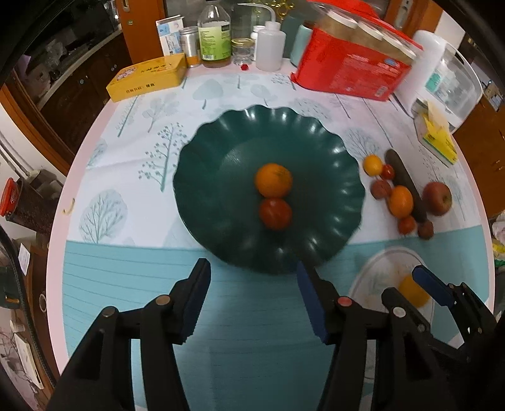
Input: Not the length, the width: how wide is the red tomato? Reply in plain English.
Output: I'd say 3.6cm.
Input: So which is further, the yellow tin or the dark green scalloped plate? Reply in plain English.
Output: The yellow tin lies farther out.
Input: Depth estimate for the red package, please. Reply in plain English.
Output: I'd estimate 28.2cm.
